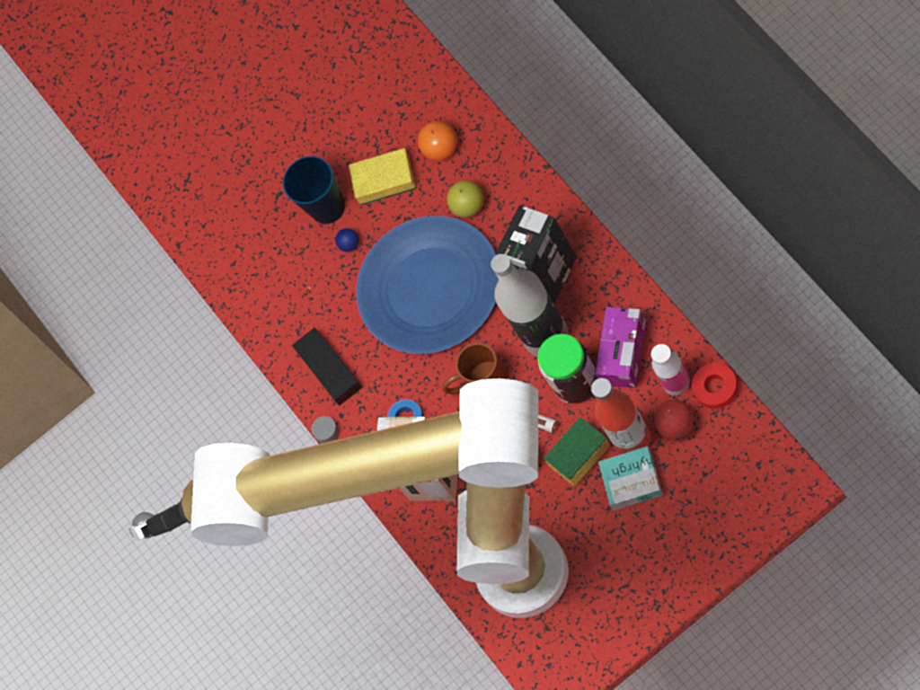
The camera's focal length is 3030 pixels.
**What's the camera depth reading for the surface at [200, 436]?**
19.0 ft

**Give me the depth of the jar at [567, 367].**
15.5 ft

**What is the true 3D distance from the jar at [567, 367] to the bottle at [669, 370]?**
0.5 ft

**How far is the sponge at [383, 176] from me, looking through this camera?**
16.5 ft

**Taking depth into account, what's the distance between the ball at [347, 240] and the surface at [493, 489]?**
2.9 ft

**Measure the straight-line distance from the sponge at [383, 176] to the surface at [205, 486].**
2.9 ft

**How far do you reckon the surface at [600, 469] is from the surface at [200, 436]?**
4.2 ft

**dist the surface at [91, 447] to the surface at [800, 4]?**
5.3 ft

